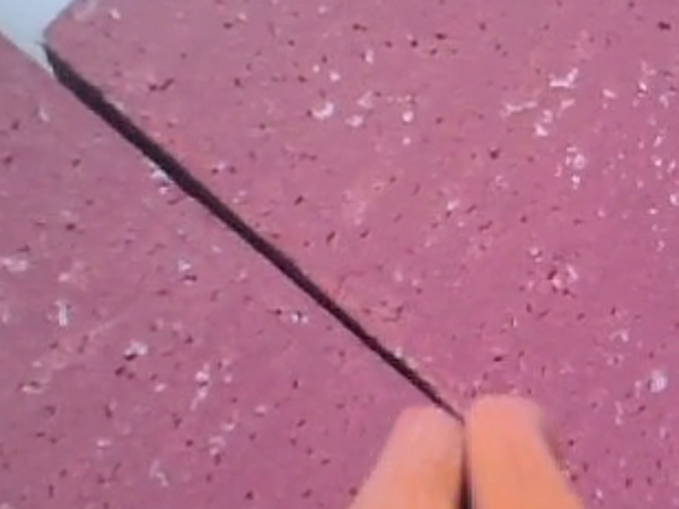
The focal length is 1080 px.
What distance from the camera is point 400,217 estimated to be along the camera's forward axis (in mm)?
221

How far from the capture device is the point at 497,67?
227 mm

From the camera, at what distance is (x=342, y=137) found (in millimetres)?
222

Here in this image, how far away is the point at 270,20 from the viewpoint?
224mm

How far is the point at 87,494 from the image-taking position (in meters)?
0.208

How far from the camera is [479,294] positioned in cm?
22.0

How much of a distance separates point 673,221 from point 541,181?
0.100ft

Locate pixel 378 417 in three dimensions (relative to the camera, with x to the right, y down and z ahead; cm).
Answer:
(0.8, 3.2, 21.4)

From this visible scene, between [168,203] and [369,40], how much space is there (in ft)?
0.173

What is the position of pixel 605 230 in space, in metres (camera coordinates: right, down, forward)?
(0.056, -0.005, 0.225)

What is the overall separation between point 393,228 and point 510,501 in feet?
0.427

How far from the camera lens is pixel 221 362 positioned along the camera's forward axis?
0.213 m

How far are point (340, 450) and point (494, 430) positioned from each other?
0.109 meters

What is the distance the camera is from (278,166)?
220 mm

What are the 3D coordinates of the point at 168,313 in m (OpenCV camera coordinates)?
(-0.032, 0.011, 0.213)

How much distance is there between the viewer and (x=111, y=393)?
0.690ft
